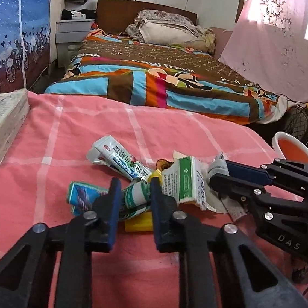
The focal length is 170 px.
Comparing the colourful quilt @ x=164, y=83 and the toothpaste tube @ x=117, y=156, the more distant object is the colourful quilt.
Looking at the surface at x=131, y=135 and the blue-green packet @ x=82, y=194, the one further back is the surface at x=131, y=135.
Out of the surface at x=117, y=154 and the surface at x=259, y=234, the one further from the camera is the surface at x=117, y=154.
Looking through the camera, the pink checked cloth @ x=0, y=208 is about 90 millimetres away.
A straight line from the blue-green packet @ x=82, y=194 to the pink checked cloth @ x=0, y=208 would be 82 millimetres long.
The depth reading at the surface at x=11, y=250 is 42 millimetres.
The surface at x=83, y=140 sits 172 millimetres from the camera.
